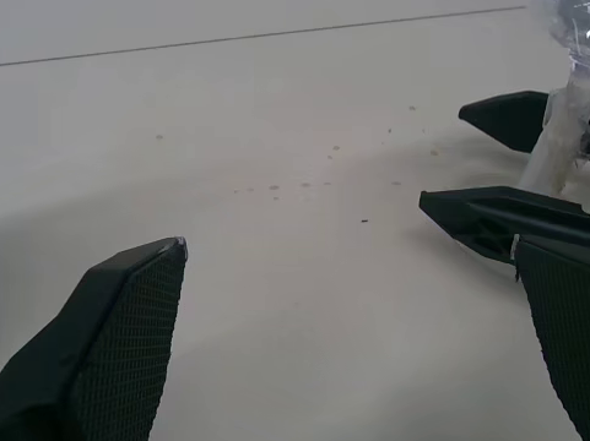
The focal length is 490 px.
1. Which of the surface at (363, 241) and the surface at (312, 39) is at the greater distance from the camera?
Probably the surface at (312, 39).
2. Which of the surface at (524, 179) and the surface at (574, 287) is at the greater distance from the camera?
Probably the surface at (524, 179).
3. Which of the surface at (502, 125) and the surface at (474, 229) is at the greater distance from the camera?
Probably the surface at (502, 125).
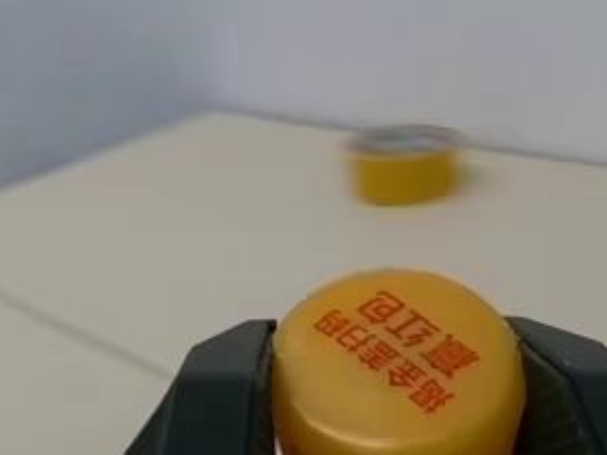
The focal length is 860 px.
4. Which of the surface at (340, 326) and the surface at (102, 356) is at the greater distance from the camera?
Probably the surface at (102, 356).
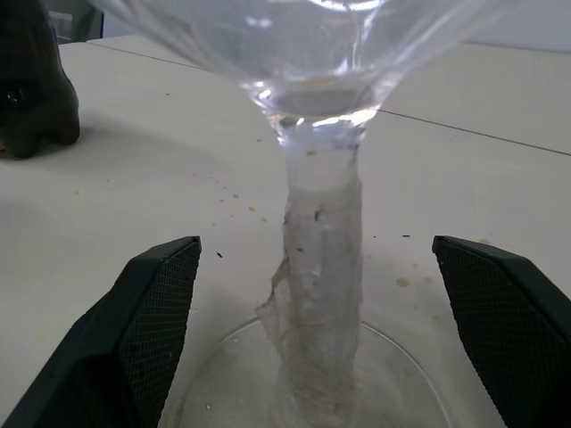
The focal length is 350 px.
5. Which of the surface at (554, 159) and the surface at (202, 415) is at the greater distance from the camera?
Probably the surface at (554, 159).
